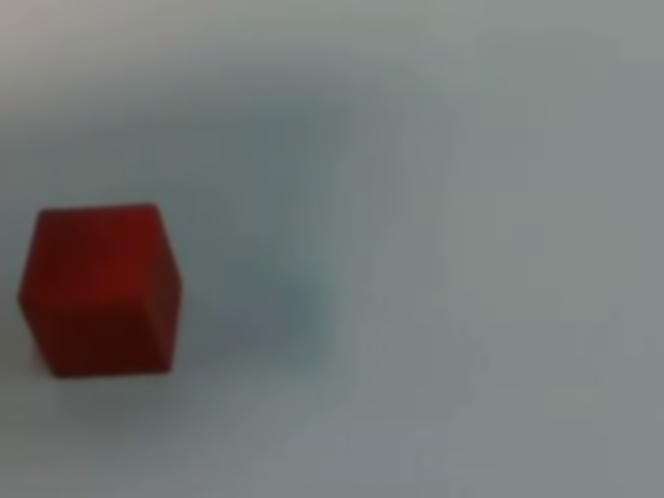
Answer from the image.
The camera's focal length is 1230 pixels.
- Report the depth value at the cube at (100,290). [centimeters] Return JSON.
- {"answer_cm": 46.2}
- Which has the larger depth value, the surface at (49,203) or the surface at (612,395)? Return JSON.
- {"answer": "surface at (49,203)"}
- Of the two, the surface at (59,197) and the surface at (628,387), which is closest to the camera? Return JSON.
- {"answer": "surface at (628,387)"}
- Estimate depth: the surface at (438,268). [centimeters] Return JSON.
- {"answer_cm": 52.1}
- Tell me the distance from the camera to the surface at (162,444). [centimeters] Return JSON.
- {"answer_cm": 47.7}
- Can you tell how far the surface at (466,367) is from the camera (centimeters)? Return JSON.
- {"answer_cm": 48.5}
